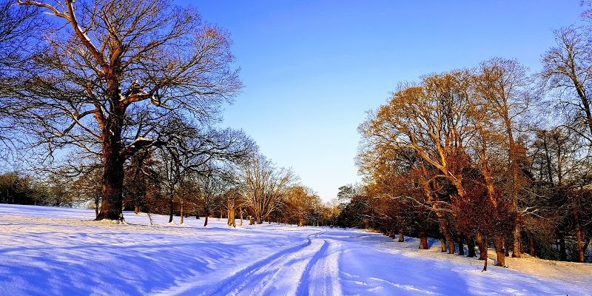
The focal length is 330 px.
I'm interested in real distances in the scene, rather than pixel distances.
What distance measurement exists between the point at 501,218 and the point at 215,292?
1470cm

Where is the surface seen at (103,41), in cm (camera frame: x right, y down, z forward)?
(-898, -496, 1541)

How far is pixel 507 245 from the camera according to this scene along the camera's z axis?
72.0 ft

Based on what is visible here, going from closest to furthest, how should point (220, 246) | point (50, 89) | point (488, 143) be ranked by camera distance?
point (50, 89), point (220, 246), point (488, 143)

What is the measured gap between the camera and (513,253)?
23500 millimetres

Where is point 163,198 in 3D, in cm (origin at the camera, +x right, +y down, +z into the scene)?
(-818, 312, 2030)

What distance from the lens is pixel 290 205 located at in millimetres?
74312

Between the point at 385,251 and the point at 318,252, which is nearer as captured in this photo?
the point at 318,252

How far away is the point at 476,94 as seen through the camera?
68.5ft

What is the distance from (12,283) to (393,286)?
8.11 meters

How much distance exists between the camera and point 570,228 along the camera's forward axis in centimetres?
2642

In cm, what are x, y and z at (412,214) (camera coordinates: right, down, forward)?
(1032, 593, 2920)

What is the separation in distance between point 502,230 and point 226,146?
1427cm

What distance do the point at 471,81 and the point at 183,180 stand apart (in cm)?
1885

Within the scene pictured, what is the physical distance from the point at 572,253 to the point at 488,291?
3022 cm

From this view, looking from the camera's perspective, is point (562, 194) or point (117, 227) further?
point (562, 194)

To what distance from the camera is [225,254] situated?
38.9 feet

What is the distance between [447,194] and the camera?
26.3 meters

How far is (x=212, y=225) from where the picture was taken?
133ft

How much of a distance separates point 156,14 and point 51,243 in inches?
423

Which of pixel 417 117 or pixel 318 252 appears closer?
pixel 318 252

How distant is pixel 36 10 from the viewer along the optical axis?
907 centimetres

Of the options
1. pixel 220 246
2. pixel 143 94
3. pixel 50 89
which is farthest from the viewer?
pixel 143 94
